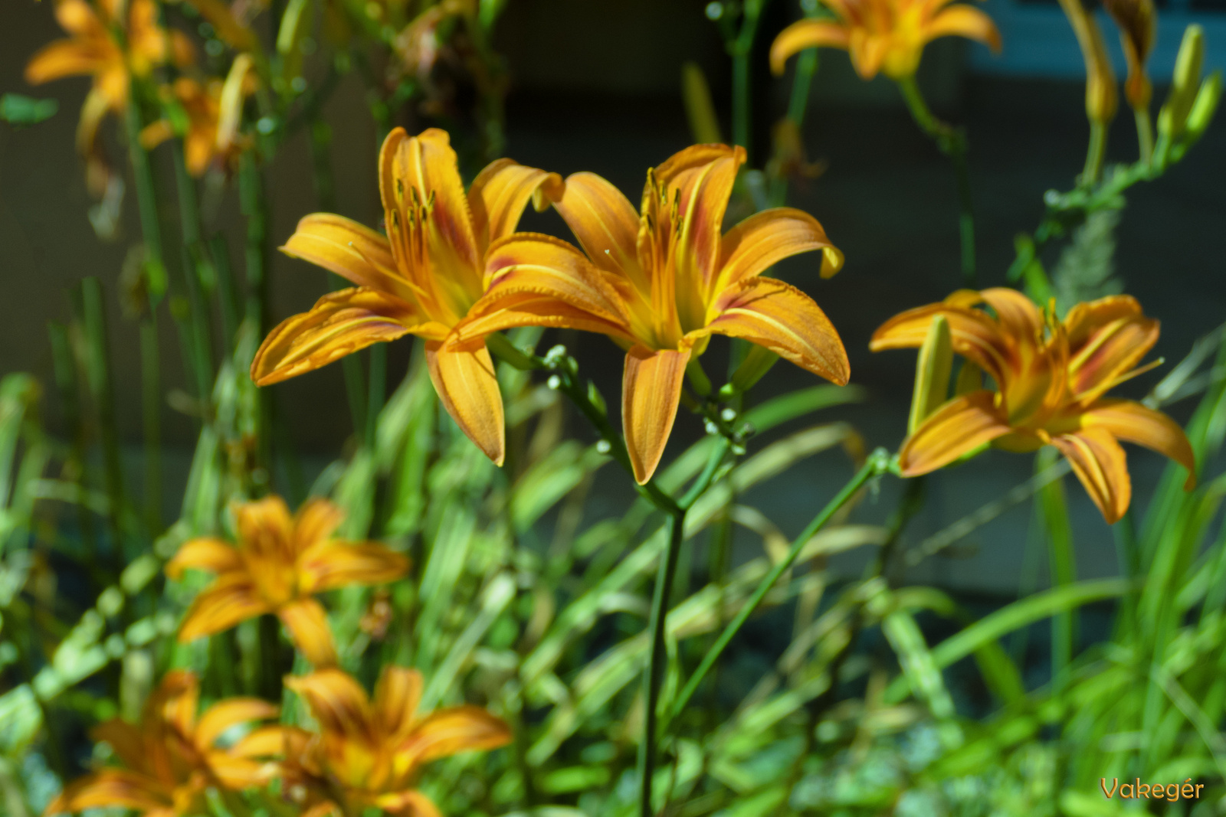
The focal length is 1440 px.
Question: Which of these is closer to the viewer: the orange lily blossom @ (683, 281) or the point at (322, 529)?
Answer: The orange lily blossom @ (683, 281).

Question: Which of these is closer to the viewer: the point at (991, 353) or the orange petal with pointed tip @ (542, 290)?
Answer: The orange petal with pointed tip @ (542, 290).

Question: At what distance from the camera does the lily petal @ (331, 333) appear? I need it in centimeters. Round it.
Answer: About 45 cm.

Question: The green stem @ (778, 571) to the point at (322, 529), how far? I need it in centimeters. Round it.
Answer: About 28 cm.

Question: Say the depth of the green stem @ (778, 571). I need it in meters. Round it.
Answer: About 0.48 m.

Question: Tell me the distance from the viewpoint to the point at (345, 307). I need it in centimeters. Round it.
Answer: About 46 cm.

